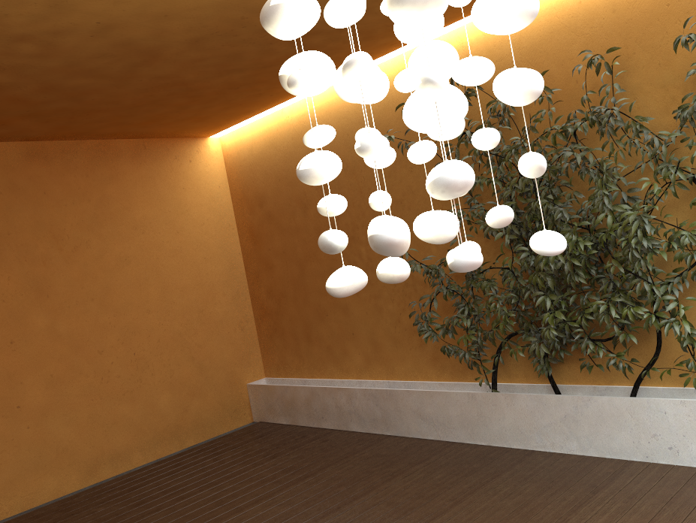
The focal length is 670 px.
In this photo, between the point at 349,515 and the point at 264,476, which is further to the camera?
the point at 264,476

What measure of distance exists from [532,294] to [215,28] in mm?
2480

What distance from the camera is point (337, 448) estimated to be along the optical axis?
17.8ft

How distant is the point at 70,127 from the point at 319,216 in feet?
7.36

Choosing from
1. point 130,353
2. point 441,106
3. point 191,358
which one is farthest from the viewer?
point 191,358

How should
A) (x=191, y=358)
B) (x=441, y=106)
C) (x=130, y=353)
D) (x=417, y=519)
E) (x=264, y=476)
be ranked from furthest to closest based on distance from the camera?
(x=191, y=358) → (x=130, y=353) → (x=264, y=476) → (x=417, y=519) → (x=441, y=106)

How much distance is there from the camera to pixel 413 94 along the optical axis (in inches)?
63.2

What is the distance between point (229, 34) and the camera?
402 centimetres

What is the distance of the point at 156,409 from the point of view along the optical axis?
619 cm

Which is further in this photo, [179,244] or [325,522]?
[179,244]

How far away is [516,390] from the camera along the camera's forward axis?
486 centimetres

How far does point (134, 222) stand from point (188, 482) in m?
2.46

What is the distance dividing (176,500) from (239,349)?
2.20m

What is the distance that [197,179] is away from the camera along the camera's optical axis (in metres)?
6.78

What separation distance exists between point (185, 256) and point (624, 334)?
421cm

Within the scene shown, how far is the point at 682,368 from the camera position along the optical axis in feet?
13.2

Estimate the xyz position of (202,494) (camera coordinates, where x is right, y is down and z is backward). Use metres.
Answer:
(-1.07, 1.72, -4.89)

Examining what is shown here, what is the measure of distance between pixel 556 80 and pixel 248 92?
2453 mm

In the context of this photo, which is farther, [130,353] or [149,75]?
[130,353]

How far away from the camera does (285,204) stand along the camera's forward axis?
642cm

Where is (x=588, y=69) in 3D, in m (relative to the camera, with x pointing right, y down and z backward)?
(1.49, -1.19, -4.16)

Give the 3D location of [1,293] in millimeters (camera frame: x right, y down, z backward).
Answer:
(-2820, 260, -5378)

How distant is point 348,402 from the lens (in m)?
5.82
